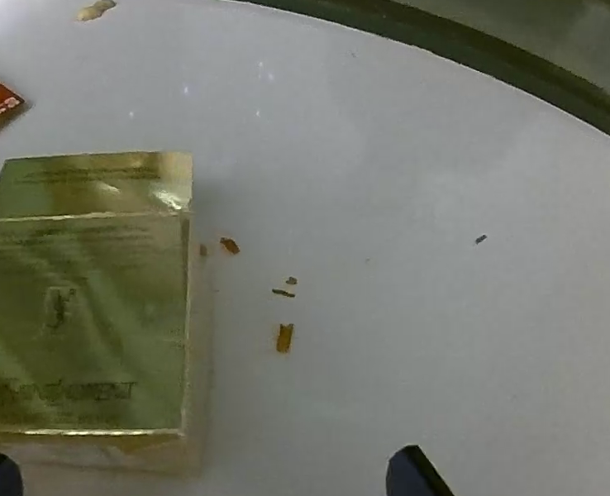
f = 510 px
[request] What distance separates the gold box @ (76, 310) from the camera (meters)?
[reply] I'd say 0.133m.
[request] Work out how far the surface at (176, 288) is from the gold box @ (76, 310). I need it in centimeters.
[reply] Roughly 3.0cm.
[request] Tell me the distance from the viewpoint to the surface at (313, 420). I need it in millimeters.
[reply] 157mm.
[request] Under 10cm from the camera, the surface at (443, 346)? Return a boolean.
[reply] false
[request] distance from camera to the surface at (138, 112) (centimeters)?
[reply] Approximately 23.8cm.
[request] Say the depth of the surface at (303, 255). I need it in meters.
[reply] That's 0.196m.
